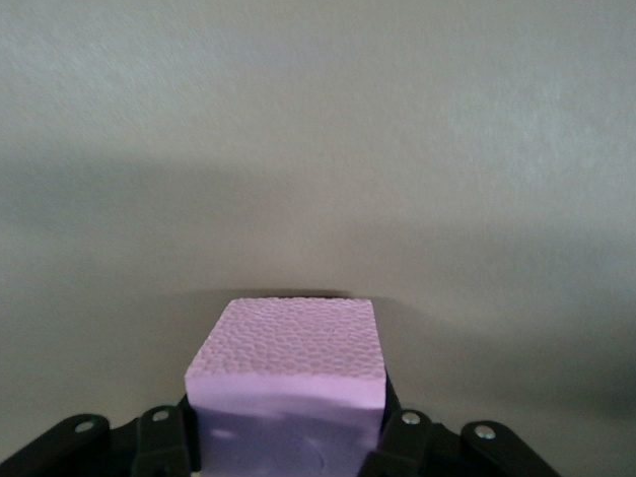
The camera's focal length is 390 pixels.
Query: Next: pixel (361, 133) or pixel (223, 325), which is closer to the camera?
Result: Pixel (223, 325).
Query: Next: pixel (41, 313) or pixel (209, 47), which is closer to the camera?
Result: Pixel (209, 47).
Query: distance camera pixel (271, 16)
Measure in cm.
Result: Approximately 16.2 centimeters.
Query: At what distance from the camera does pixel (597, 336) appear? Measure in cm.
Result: Approximately 18.4 centimeters.
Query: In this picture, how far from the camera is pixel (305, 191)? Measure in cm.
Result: Approximately 17.5 centimeters.
